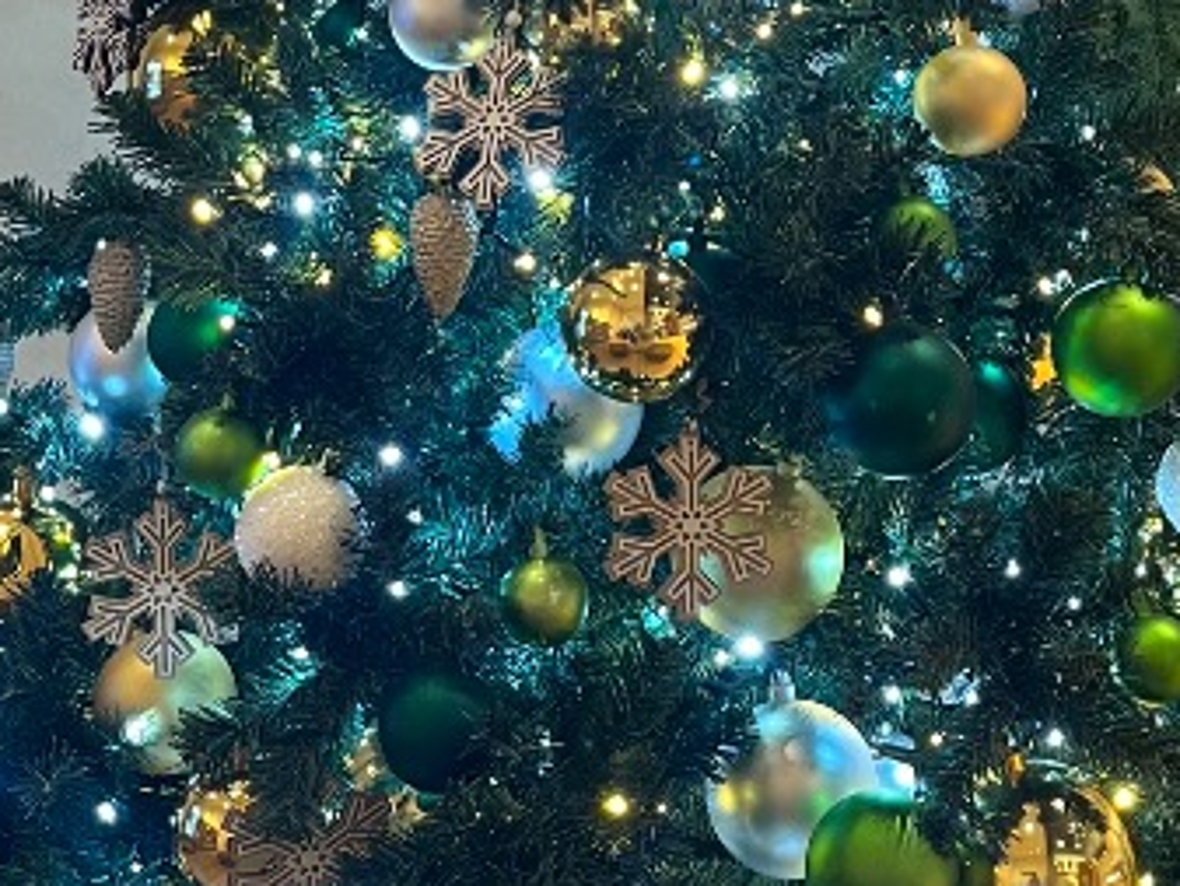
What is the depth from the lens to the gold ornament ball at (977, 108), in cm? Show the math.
Edge pixels: (968, 40), (968, 161)
True size parallel to the image plane ≈ 7.8 cm
Size in pixels = 161 − 40 = 121 px
Focal length ≈ 2770 px
Distance = focal length × true size / size in pixels = 2770 × 7.8 / 121 = 178.6 cm
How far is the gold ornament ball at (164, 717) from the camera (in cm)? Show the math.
Edge pixels: (213, 646), (128, 748)
True size parallel to the image plane ≈ 9.0 cm
Size in pixels = √((213 − 128)² + (748 − 646)²) = 133 px
Distance = focal length × true size / size in pixels = 2770 × 9.0 / 133 = 187.4 cm
